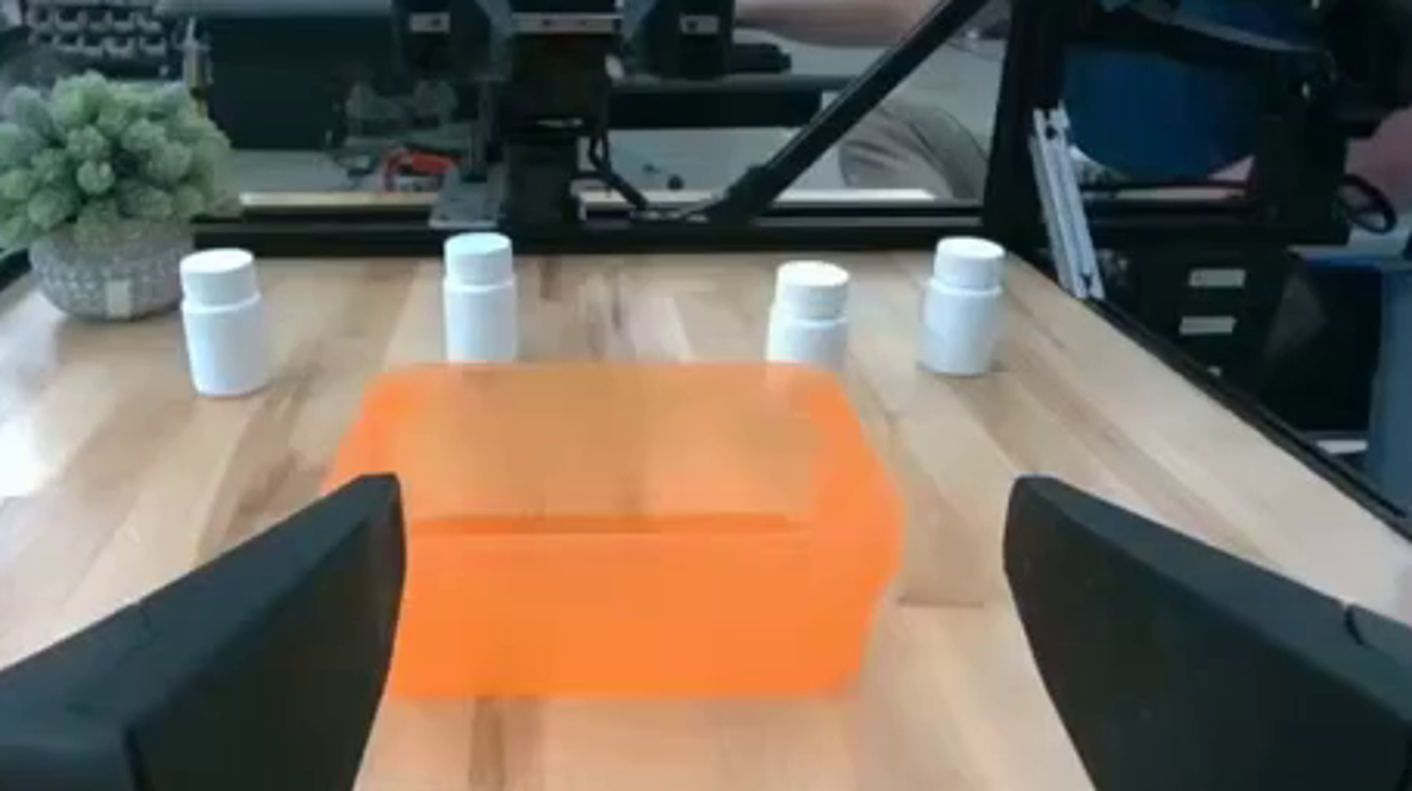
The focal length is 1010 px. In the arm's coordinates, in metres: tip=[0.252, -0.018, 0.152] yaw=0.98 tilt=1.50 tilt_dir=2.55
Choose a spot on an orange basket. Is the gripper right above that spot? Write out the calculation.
Orange basket: at (656, 507)
Spot straight below the gripper: below the picture
Error right in the picture ≈ 0.011 m
Error up in the picture ≈ 0.288 m
Picture right, in the arm's axes = (cos(yaw), sin(yaw)) = (cos(0.98), sin(0.98)) = (0.557, 0.830)
Picture up, in the arm's axes = (-sin(yaw), cos(yaw)) = (-0.830, 0.557)
Move = error right · picture right + error up · picture up = 0.011 · (0.557, 0.830) + 0.288 · (-0.830, 0.557) = (-0.233, 0.170) m
New position = tip + move = (0.252, -0.018) + (-0.233, 0.170) = (0.019, 0.152) m
Length of the move = √((-0.233)² + 0.170²) = 0.288 m
Lined up (within 0.02 m)? 0.288 ≥ 0.02, so no
